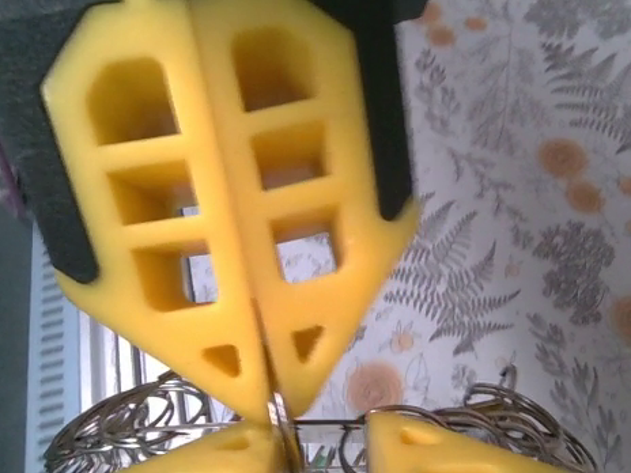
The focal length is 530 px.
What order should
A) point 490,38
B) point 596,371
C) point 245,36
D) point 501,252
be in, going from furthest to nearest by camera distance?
1. point 490,38
2. point 501,252
3. point 596,371
4. point 245,36

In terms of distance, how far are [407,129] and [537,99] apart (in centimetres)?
45.9

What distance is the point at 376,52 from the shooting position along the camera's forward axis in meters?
0.068

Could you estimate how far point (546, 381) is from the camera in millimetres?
359

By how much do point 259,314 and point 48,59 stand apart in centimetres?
4.3

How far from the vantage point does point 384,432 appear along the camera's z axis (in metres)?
0.082

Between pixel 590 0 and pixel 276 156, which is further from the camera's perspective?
pixel 590 0

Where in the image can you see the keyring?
[284, 422]

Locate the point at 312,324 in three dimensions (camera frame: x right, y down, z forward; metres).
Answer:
(0.000, 0.013, 0.078)

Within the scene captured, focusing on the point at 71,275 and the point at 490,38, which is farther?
the point at 490,38

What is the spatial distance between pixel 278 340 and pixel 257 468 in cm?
1.7

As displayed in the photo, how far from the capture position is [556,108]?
47.0cm

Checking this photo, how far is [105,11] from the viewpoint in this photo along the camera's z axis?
0.208ft

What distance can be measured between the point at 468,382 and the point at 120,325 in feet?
1.085

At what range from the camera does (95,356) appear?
39.8 centimetres

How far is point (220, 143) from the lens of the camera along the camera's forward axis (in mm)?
69

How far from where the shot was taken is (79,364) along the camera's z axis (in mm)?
397

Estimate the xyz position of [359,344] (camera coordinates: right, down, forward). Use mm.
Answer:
(32, 78, 383)
